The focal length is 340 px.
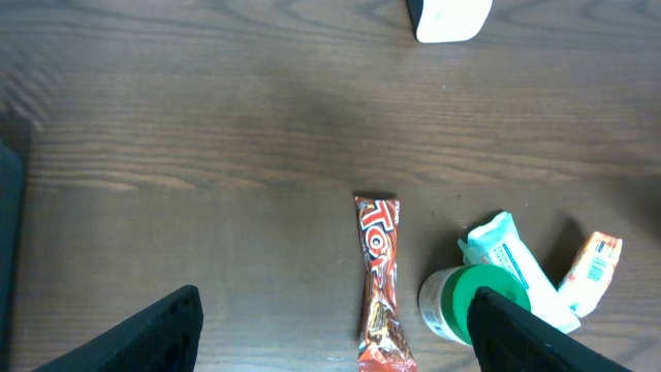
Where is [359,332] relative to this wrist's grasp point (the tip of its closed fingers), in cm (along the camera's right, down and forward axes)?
(2.7, 10.8, 23.0)

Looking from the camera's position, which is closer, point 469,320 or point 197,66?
point 469,320

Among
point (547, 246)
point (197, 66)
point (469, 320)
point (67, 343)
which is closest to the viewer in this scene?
point (469, 320)

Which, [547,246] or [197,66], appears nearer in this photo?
[547,246]

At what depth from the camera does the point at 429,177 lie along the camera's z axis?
1.255ft

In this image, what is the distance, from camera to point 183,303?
8.5 cm

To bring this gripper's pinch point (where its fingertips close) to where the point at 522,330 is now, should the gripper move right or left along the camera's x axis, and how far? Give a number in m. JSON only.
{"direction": "right", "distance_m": 0.040}

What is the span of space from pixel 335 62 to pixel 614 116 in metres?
0.372

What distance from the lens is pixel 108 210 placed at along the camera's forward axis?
1.108 feet

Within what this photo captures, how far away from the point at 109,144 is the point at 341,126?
254 millimetres

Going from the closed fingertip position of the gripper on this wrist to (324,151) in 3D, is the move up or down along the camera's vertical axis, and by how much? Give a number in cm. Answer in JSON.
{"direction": "up", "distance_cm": 7.4}

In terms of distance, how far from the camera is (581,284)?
324mm

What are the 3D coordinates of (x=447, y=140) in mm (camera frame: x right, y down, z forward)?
(137, -56, 400)

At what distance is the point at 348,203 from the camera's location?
14.33 inches

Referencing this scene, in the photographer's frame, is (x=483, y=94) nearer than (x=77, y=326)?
No

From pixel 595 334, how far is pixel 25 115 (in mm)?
650

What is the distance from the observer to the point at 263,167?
0.367 meters

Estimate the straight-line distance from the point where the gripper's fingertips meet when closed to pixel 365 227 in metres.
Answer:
0.241

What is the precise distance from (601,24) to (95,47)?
684 mm

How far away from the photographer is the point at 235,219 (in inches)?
13.66

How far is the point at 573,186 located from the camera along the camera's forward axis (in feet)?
1.304

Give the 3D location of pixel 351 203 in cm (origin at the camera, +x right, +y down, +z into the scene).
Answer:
(2.0, 1.8, 36.5)

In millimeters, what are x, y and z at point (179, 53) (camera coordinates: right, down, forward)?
(-186, -161, 402)

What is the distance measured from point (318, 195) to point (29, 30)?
1.297ft

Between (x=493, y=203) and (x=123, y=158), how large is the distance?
0.410 metres

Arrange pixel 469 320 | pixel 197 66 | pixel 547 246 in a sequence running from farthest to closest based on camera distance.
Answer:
pixel 197 66 → pixel 547 246 → pixel 469 320

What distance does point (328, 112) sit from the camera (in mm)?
397
